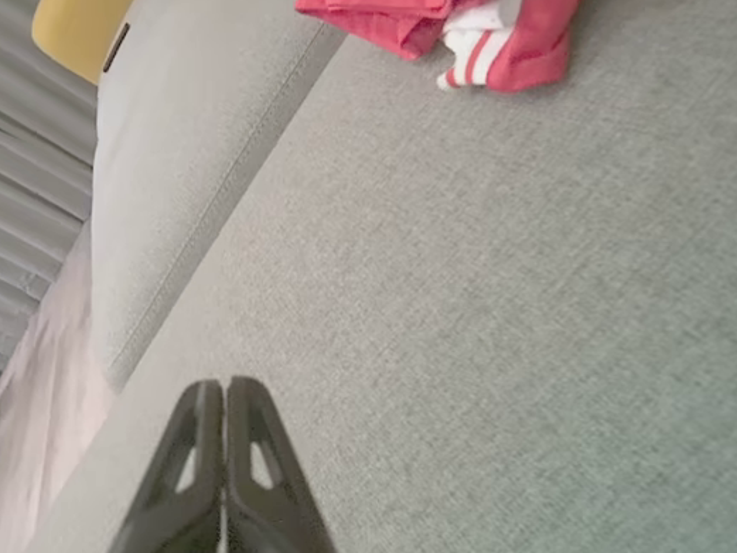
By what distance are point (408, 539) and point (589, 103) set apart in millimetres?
131

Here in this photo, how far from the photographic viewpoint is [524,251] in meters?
0.21

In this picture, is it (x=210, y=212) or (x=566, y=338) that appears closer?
(x=566, y=338)

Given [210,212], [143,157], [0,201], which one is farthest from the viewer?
[0,201]

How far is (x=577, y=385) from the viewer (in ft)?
0.57

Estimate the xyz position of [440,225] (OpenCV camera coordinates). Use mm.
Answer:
(22, -16, 239)

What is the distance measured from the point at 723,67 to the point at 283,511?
16.5 cm

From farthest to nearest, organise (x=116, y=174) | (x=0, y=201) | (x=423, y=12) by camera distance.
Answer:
(x=0, y=201), (x=116, y=174), (x=423, y=12)

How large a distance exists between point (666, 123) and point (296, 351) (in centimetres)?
14.1

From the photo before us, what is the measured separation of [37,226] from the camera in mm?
3721

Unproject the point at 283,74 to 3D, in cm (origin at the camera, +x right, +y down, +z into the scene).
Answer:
(-7.8, -18.1, 64.3)

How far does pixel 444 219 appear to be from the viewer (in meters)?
0.24

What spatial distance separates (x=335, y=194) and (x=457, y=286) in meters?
0.11

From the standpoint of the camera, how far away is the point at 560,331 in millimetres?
185

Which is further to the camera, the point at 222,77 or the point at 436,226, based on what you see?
the point at 222,77

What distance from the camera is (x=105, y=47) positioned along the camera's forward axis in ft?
8.88

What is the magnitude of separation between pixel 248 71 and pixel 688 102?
1.782 ft

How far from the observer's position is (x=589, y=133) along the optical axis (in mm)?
211

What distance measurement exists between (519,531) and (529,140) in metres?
0.12

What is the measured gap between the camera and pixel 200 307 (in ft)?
1.25

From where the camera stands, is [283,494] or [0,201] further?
[0,201]

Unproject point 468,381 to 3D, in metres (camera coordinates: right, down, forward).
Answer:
(0.027, 0.029, 0.197)

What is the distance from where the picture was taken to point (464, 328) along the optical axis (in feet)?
0.68
